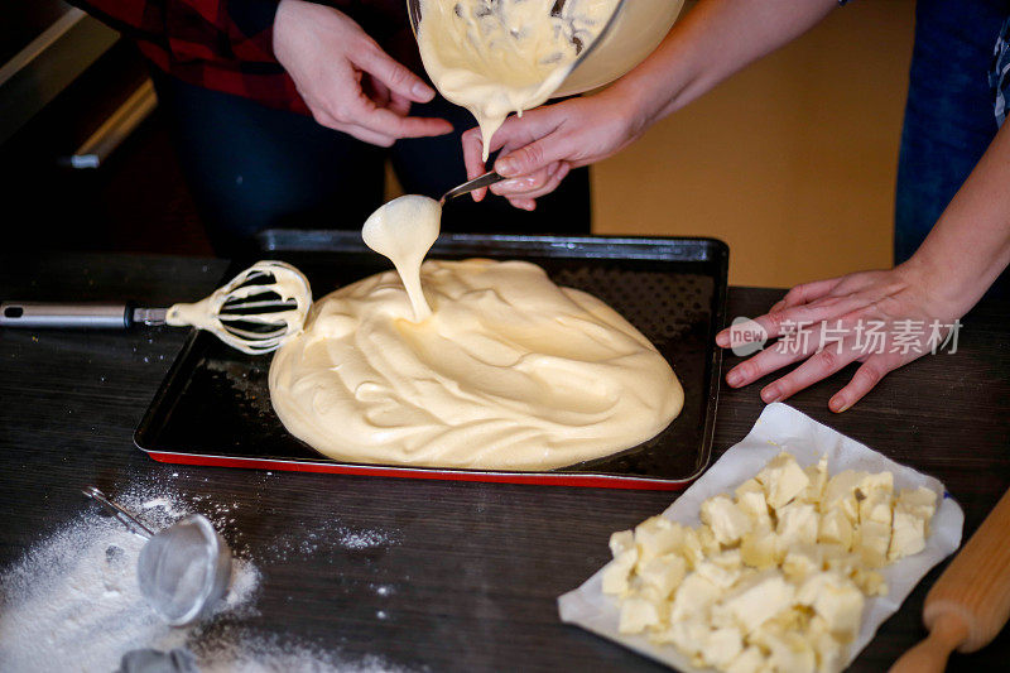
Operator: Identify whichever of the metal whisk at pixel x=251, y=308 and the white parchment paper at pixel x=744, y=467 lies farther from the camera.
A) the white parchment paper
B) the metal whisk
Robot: B
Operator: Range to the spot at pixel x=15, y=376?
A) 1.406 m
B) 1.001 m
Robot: B
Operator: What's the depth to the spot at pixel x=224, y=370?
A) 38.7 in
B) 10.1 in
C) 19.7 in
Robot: A
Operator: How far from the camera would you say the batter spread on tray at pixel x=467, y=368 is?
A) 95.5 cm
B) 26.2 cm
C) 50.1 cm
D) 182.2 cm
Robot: A
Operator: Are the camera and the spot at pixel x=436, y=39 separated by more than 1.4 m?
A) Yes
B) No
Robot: B
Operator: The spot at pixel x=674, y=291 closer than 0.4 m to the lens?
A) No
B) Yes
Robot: A
